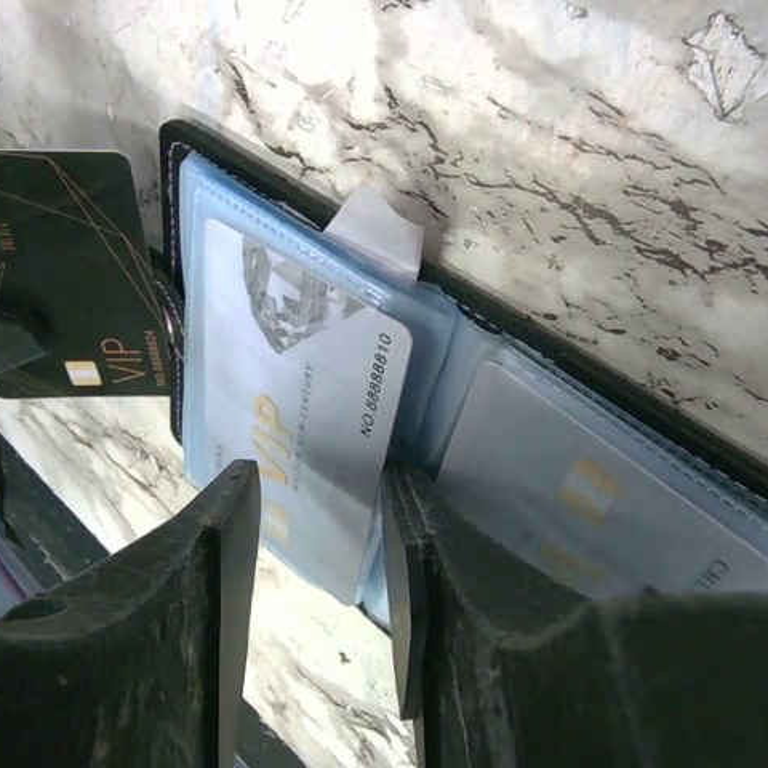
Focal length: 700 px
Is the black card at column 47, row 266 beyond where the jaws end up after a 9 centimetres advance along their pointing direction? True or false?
False.

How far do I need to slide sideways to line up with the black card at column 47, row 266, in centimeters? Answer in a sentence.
To line the gripper up with the black card at column 47, row 266, it needs to move 6.7 centimetres to the left.

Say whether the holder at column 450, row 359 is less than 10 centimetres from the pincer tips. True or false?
True.

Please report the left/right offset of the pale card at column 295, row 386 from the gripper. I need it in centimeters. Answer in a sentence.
The lateral offset of the pale card at column 295, row 386 from the gripper fingertips is 0.5 centimetres to the left.

